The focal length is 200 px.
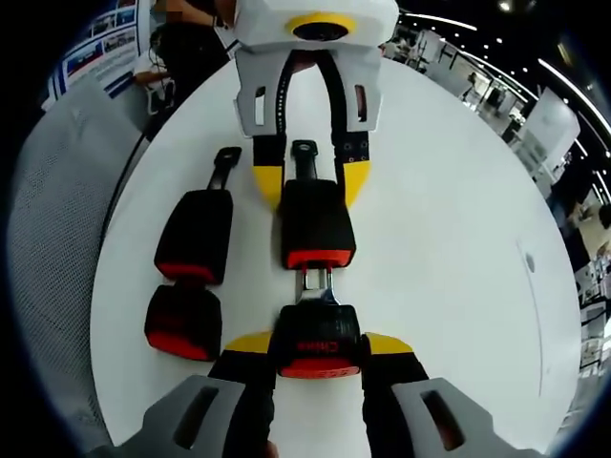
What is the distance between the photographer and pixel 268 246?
0.545ft

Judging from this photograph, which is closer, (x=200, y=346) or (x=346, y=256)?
(x=200, y=346)

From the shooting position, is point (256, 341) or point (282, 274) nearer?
point (256, 341)

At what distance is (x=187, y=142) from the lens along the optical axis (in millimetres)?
225

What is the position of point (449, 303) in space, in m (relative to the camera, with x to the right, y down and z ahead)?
(0.137, 0.067, 0.159)

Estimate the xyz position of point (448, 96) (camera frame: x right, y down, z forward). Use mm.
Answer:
(674, -688, 646)

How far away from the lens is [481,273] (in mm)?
181

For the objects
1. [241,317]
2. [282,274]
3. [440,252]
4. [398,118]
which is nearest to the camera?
[241,317]

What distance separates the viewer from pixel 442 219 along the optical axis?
21.0cm

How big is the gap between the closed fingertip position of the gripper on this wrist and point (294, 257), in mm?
52

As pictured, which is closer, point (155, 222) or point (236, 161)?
point (155, 222)

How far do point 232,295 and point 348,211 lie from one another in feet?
0.427

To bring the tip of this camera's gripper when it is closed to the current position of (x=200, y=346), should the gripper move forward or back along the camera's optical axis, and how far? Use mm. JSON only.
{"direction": "back", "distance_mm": 30}

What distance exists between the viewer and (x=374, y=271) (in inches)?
6.59

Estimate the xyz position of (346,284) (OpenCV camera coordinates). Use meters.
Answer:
(0.028, 0.039, 0.159)

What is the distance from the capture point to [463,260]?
18.6cm

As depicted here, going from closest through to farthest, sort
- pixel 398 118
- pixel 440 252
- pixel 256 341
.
pixel 256 341 < pixel 440 252 < pixel 398 118

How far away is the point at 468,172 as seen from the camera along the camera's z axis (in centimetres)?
28.4

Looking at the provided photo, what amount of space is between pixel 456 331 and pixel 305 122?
32.7 cm

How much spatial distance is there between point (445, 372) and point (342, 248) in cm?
15.8

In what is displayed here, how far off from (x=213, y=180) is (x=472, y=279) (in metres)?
0.304

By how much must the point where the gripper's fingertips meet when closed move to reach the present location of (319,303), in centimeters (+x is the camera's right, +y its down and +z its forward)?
(0.1, -1.7, 0.2)

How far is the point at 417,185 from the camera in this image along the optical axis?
0.758 ft

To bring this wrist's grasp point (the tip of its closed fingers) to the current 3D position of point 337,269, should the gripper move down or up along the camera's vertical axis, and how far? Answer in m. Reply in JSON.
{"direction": "up", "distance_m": 0.034}

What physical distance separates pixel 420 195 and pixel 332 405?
0.241 metres

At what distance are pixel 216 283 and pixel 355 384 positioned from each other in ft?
0.424

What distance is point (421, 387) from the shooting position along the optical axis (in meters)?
0.049
